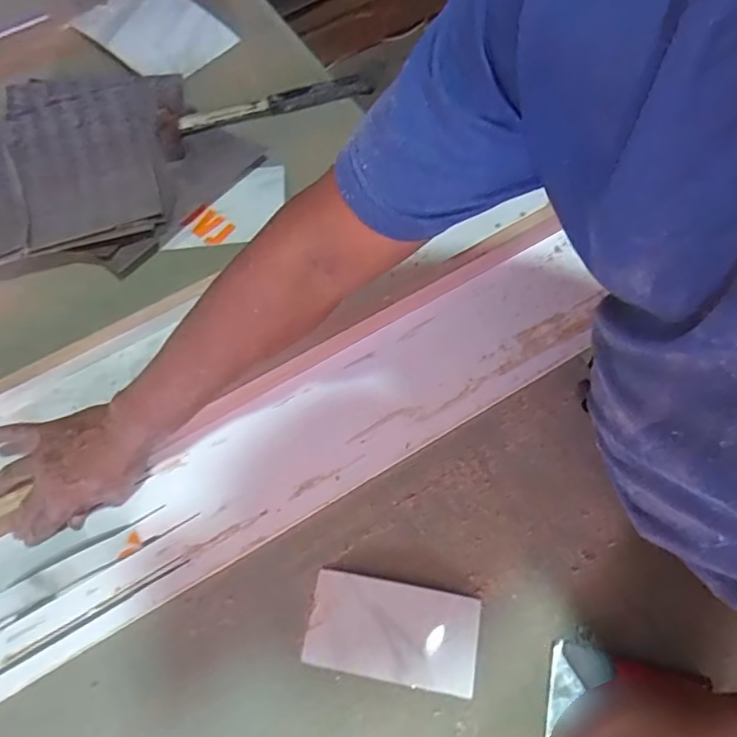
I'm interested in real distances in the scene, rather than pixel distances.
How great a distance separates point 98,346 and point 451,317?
1.294 feet

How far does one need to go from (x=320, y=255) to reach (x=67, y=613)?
0.42 metres

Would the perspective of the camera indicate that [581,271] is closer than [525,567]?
No

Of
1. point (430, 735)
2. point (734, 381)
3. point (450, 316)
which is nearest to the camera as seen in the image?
point (734, 381)

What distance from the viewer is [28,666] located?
50.4 centimetres

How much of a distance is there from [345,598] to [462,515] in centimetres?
13.7

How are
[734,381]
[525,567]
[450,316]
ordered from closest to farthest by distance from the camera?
[734,381] → [525,567] → [450,316]

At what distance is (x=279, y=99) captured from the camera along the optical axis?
0.80m

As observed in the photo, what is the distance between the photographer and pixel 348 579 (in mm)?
525

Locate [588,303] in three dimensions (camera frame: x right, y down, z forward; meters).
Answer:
(0.253, -0.075, 0.642)

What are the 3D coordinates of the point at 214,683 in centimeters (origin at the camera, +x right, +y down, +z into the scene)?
(-13.7, 28.1, 49.6)

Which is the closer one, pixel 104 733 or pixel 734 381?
pixel 734 381

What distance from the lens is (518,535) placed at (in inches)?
21.19

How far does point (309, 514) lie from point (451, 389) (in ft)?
0.65

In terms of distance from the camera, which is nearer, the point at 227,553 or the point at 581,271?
the point at 227,553

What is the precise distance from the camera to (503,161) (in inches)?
11.79

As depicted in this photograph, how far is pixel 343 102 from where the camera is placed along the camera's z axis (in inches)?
31.52

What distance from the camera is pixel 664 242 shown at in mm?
255

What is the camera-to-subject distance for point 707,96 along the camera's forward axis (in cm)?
20.7

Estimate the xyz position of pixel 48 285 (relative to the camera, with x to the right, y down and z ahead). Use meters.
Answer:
(-0.398, -0.103, 0.692)

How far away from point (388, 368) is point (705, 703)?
397 mm

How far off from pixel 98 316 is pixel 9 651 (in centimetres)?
37.3

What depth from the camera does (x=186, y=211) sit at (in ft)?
2.38
